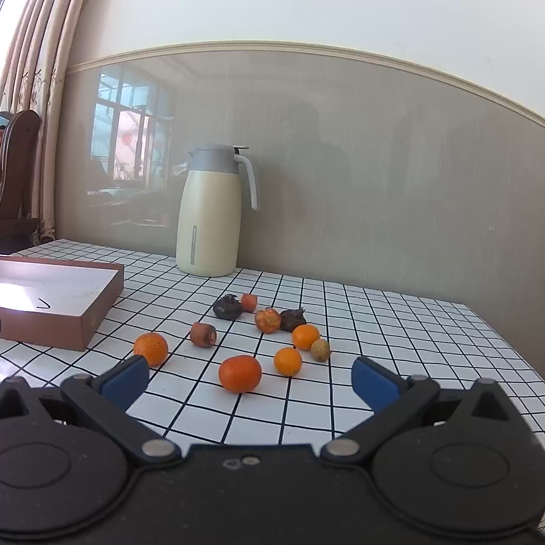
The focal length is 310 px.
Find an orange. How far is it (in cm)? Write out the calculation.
Position in the image: (288, 358)
Edge pixels: (287, 347), (287, 376)
Apparent size = 376 − 347 = 29 px
Physical size ≈ 3.2 cm
Depth = focal length × physical size / apparent size = 310 × 3.2 / 29 = 34.2 cm
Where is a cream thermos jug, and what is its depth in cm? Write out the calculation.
Position in the image: (209, 220)
Edge pixels: (209, 276), (227, 145)
Apparent size = √((227 − 209)² + (276 − 145)²) = 132 px
Physical size ≈ 27.1 cm
Depth = focal length × physical size / apparent size = 310 × 27.1 / 132 = 63.6 cm
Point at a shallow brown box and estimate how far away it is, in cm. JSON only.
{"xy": [55, 303], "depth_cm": 42.6}
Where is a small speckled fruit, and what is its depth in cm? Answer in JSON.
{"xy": [321, 347], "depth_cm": 37.7}
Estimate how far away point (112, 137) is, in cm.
73.9
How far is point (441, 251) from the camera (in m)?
0.66
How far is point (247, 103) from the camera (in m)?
0.65
